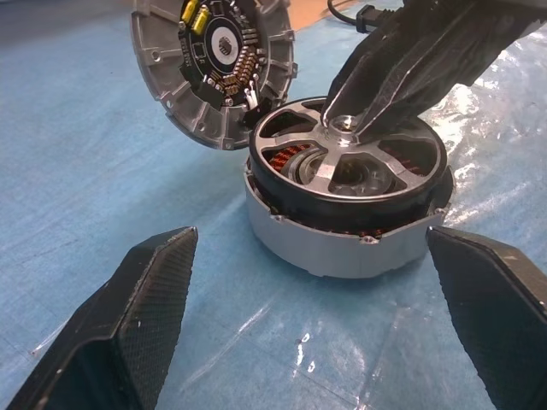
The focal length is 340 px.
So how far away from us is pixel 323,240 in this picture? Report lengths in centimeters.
12.2 centimeters.
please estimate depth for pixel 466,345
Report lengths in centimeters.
8.3 centimeters.
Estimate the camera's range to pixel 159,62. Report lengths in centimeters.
12.1 centimeters.
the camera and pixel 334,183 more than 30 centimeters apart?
No.
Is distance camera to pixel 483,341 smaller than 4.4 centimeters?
No.
